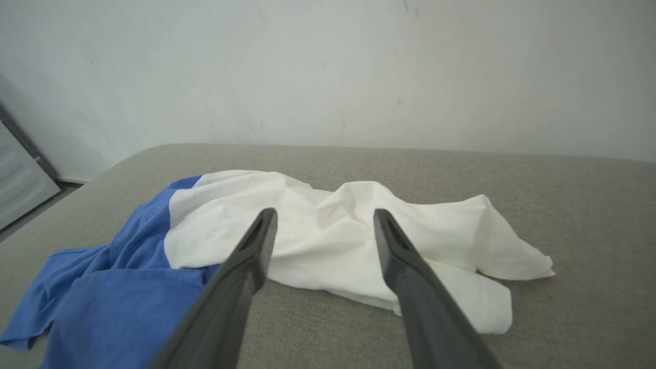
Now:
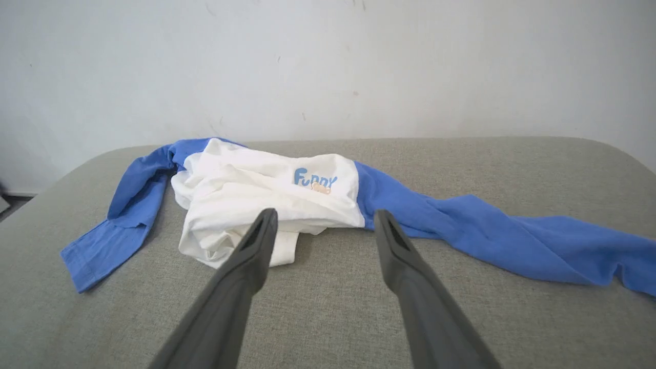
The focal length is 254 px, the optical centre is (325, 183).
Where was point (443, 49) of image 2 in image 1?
[500, 58]
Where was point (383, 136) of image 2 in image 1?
[425, 147]
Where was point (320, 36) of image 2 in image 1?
[368, 42]
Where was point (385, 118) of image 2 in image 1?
[429, 129]
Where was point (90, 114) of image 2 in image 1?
[140, 110]
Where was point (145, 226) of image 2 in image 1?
hidden
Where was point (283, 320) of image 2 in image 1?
[321, 334]
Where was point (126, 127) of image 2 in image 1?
[172, 125]
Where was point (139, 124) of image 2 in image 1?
[184, 122]
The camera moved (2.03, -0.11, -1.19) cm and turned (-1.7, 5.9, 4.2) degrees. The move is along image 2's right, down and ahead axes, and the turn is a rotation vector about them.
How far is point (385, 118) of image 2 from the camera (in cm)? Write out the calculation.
In image 1: (429, 129)
Lens distortion: small
Without the rotation = (429, 129) rotated by (1.7, -5.9, -4.2) degrees = (396, 117)
Parallax in x = 396 - 385 = 11 px
Pixels from centre = 396 - 325 = 71 px
Depth = (focal length * move right - pixels from centre * move ahead) / parallax = (254 * 2.03 - 71 * (-1.19)) / 11 = (515.62 - (-84.49)) / 11 = 600.11 / 11 = 54.6 cm
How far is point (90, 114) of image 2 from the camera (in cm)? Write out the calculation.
In image 1: (140, 110)
Lens distortion: too large to triangulate
Depth by eye: about 72.8 cm
